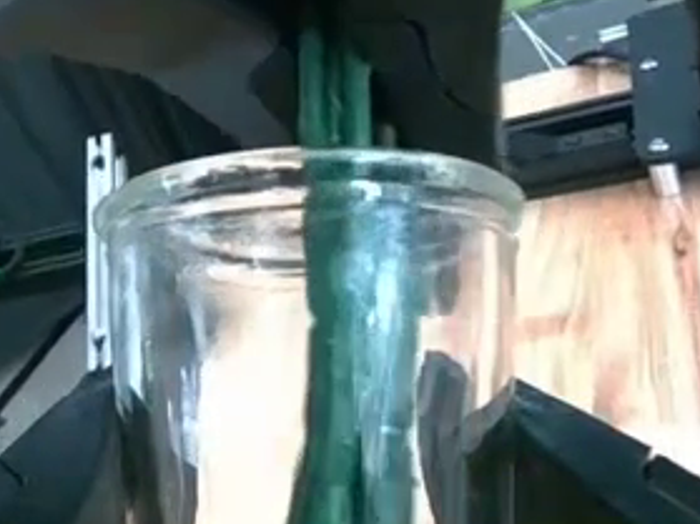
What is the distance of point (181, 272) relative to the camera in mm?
82

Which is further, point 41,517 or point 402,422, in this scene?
point 402,422

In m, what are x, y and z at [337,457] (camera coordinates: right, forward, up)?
(-0.001, 0.079, -0.019)

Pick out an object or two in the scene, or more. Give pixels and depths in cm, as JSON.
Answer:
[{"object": "wall", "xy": [169, 419], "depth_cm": 8.3}]

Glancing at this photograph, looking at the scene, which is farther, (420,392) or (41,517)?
(420,392)

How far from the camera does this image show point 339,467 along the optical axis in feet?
0.260

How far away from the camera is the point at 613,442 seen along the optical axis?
0.082m

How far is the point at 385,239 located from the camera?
0.082 m

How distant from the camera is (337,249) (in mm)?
81

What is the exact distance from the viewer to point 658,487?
74mm

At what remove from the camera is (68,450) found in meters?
0.074

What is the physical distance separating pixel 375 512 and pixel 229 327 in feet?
0.074

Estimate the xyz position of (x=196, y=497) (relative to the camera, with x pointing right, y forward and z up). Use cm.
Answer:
(-1.6, 8.1, -2.4)

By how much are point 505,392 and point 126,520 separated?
1.67 inches

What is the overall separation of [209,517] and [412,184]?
0.039 metres

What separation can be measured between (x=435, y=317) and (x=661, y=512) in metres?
0.027

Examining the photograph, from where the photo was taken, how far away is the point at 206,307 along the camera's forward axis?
8.2 cm
